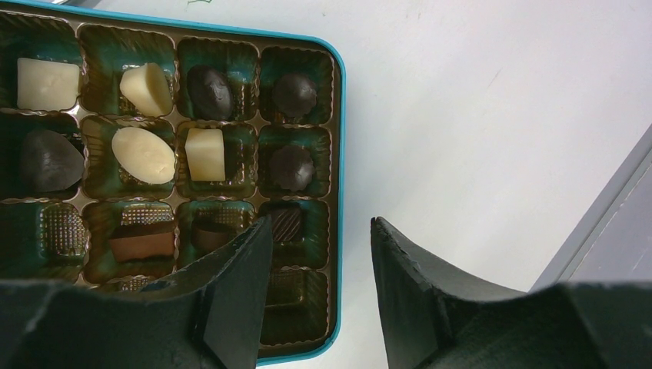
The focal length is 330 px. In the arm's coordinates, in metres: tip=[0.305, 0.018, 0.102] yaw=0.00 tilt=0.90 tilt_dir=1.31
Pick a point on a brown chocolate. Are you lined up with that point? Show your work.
Brown chocolate: at (139, 241)
Spot straight below the gripper: (291, 209)
Gap right in the image ≈ -0.087 m
Gap up in the image ≈ -0.016 m
Image right, in the arm's axes = (cos(yaw), sin(yaw)) = (cos(0.00), sin(0.00)) = (1.000, 0.000)
Image up, in the arm's axes = (-sin(yaw), cos(yaw)) = (0.000, 1.000)
Move = gap right × image right + gap up × image up = -0.087 × (1.000, 0.000) + (-0.016) × (0.000, 1.000) = (-0.087, -0.016) m
Goal = tip + move = (0.305, 0.018) + (-0.087, -0.016) = (0.218, 0.002) m
Length of the move = √((-0.087)² + (-0.016)²) = 0.088 m
Lined up (within 0.02 m)? 0.088 ≥ 0.02, so no
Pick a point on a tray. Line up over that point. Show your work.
Tray: at (58, 224)
Spot straight below the gripper: (291, 209)
Gap right in the image ≈ -0.128 m
Gap up in the image ≈ -0.006 m
Image right, in the arm's axes = (cos(yaw), sin(yaw)) = (cos(0.00), sin(0.00)) = (1.000, 0.000)
Image up, in the arm's axes = (-sin(yaw), cos(yaw)) = (0.000, 1.000)
Move = gap right × image right + gap up × image up = -0.128 × (1.000, 0.000) + (-0.006) × (0.000, 1.000) = (-0.128, -0.006) m
Goal = tip + move = (0.305, 0.018) + (-0.128, -0.006) = (0.177, 0.012) m
Length of the move = √((-0.128)² + (-0.006)²) = 0.128 m
Lined up before moving (within 0.02 m)? 0.128 ≥ 0.02, so no
